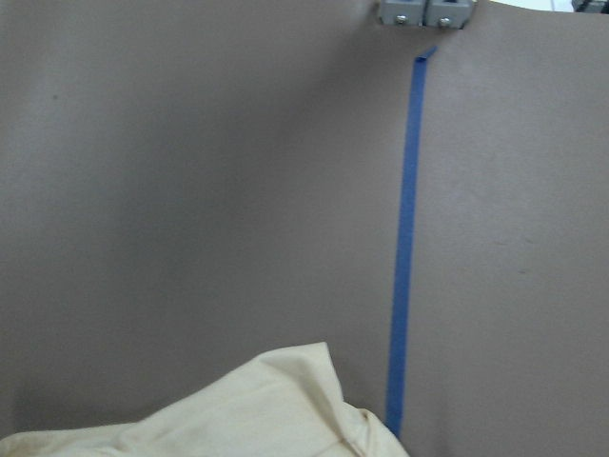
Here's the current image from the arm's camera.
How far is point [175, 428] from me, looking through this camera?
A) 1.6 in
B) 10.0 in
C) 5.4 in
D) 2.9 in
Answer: B)
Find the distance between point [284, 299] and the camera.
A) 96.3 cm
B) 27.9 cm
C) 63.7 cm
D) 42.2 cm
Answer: B)
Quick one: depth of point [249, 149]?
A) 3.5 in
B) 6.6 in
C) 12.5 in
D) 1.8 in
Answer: C)
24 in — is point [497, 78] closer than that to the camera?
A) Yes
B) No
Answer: A)
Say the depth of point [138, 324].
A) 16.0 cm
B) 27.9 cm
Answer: B)
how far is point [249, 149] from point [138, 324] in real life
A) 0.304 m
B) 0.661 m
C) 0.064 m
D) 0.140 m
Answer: D)
